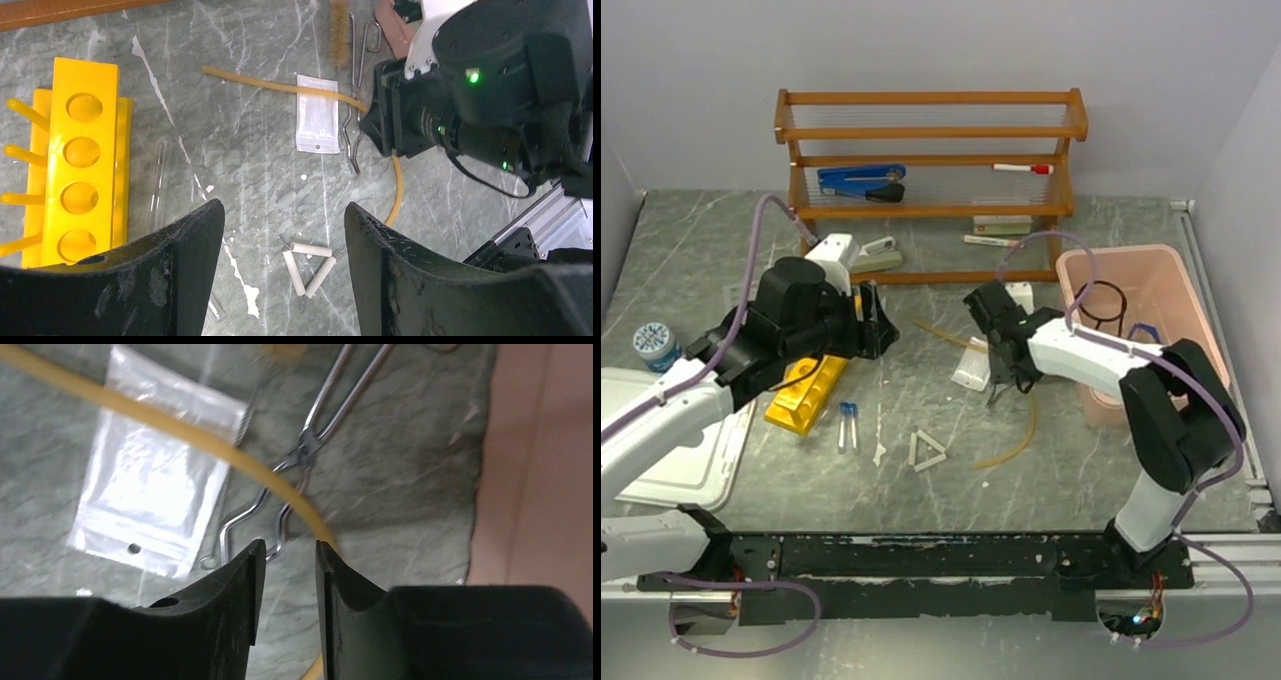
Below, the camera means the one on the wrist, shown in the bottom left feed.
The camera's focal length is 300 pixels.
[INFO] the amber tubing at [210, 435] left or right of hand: left
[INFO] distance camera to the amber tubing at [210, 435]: 5.4 inches
